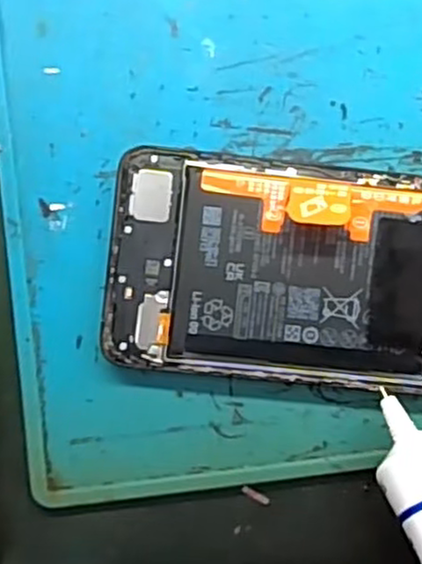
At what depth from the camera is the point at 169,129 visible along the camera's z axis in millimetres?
245

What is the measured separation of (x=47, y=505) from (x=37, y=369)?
1.78 inches

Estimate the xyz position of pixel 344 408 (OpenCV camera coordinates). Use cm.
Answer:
(4.7, 4.4, 23.9)

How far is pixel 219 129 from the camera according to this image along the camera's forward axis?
0.801 feet

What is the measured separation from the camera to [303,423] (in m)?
0.240

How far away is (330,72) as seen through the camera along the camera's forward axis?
0.239 m

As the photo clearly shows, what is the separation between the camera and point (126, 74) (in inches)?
9.74

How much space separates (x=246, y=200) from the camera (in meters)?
0.235

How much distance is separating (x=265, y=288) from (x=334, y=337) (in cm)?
2.9

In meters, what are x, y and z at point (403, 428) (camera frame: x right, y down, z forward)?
(0.063, 0.048, 0.222)

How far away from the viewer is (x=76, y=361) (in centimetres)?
24.8

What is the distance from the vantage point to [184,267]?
9.34 inches

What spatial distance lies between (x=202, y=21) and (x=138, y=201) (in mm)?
67

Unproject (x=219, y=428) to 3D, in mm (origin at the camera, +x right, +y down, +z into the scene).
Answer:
(4, 50, 244)

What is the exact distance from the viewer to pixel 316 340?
231 millimetres

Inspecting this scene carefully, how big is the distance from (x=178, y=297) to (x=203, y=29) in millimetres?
93

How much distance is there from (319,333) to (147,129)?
3.60 inches

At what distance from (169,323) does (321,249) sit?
5.7 cm
